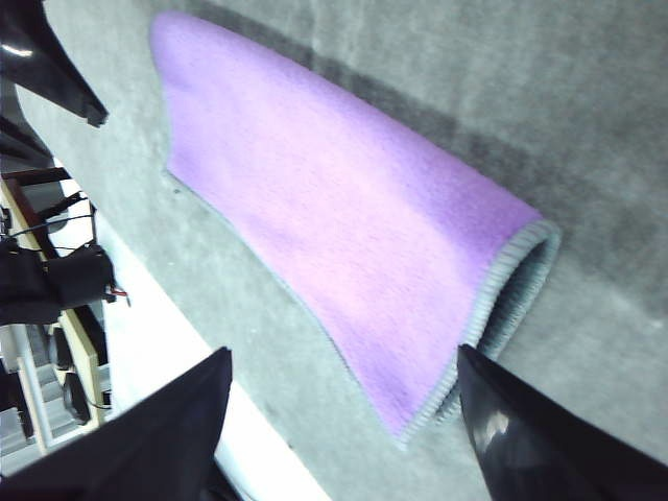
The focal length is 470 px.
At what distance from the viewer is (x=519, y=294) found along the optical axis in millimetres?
154

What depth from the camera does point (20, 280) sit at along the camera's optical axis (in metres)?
0.515

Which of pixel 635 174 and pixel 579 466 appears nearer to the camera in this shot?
pixel 579 466

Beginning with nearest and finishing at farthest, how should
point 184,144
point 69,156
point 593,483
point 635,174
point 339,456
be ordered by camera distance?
point 593,483 → point 635,174 → point 339,456 → point 184,144 → point 69,156

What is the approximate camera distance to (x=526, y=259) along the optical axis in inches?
5.72

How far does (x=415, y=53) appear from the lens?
167 mm

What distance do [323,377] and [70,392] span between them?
93.2 cm

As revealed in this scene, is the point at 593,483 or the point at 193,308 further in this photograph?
the point at 193,308

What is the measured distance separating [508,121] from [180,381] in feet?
0.392

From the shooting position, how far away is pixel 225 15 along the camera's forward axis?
0.823ft

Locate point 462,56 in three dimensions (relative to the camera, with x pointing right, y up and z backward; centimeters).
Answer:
(3.9, 6.2, -15.4)

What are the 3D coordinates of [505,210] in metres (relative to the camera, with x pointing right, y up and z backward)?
(0.047, 0.011, -0.137)

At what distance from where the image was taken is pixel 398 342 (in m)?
0.194

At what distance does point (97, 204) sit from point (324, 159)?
0.432m

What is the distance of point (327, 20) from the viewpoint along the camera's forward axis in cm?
19.6

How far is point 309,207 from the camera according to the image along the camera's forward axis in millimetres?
222

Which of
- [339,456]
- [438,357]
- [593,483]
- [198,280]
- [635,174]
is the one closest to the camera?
[593,483]

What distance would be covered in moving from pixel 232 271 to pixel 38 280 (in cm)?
33.7

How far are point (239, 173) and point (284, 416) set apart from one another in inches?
6.37

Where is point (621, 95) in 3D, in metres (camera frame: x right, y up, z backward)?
(0.072, 0.040, -0.123)

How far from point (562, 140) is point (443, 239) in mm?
46

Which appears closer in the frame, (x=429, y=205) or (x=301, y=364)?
(x=429, y=205)

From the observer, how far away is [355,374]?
8.26 inches
